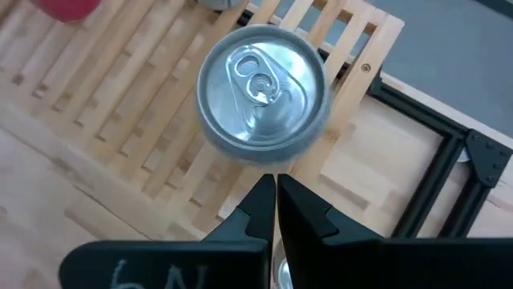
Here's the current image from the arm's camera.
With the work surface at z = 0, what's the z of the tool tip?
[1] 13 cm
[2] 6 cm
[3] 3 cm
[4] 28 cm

4

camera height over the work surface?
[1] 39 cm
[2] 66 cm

1

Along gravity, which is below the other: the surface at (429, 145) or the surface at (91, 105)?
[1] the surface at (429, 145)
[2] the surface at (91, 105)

1

